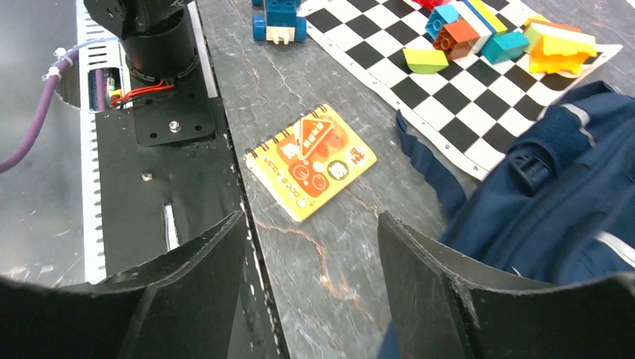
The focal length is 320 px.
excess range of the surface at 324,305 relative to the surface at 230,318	143 mm
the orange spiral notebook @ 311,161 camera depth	308 mm
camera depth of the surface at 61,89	313 mm
